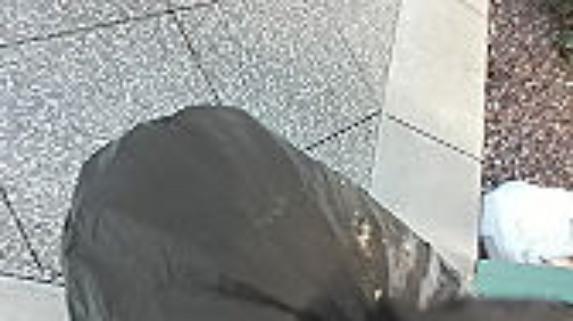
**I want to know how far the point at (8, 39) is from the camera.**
around 0.75 m

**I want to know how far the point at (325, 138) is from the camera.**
around 1.06 m

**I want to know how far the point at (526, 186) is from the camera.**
around 1.37 m

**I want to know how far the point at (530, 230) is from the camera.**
around 1.22 m

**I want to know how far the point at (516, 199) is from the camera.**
around 1.31 m

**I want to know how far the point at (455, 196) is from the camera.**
around 1.24 m

